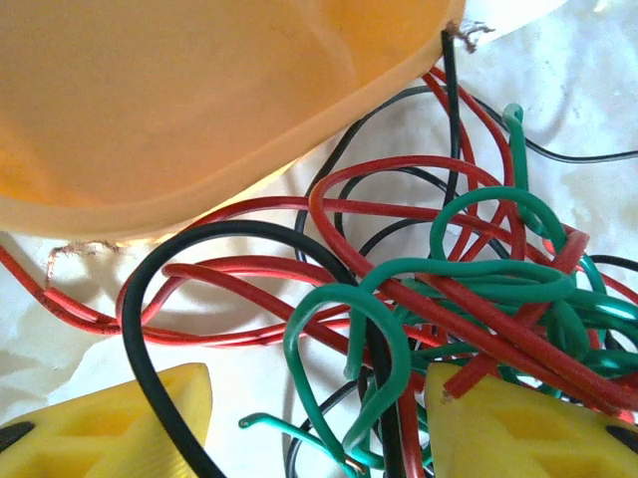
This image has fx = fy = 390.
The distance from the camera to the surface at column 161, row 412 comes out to 6.3 cm.
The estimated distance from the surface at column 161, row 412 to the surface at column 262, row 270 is 4.1 cm.
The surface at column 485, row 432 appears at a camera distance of 6.3 cm.
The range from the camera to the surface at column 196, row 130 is 15.0 cm.
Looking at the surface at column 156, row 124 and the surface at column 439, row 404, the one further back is the surface at column 156, row 124.
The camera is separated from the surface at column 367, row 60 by 16.2 cm.
